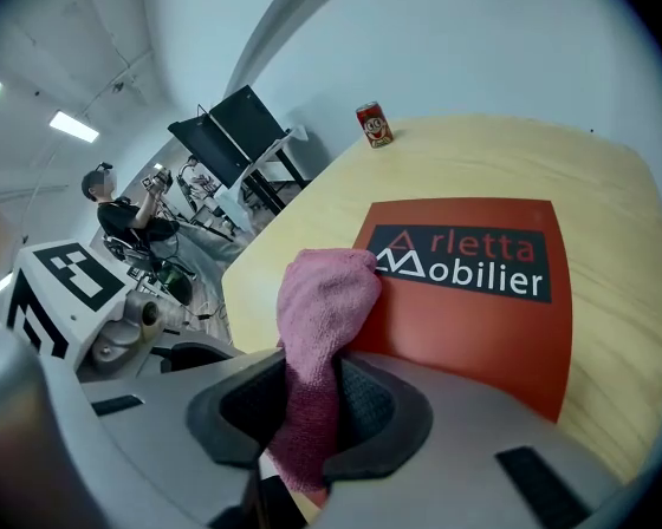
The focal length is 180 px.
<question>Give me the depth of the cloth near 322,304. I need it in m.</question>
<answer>About 0.103 m from the camera.</answer>
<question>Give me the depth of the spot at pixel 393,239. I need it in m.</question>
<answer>About 0.153 m from the camera.</answer>
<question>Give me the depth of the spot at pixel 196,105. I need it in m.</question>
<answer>About 1.632 m from the camera.</answer>
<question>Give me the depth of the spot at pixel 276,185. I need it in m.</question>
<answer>About 2.724 m from the camera.</answer>
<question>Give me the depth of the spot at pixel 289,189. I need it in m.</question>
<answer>About 2.448 m from the camera.</answer>
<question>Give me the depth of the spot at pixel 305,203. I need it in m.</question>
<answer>About 0.353 m from the camera.</answer>
